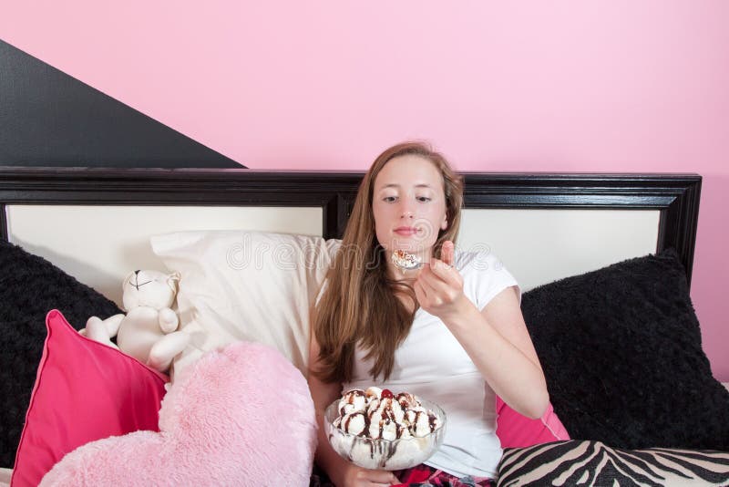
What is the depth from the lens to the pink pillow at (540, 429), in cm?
138.1
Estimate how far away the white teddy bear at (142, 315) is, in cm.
144.6
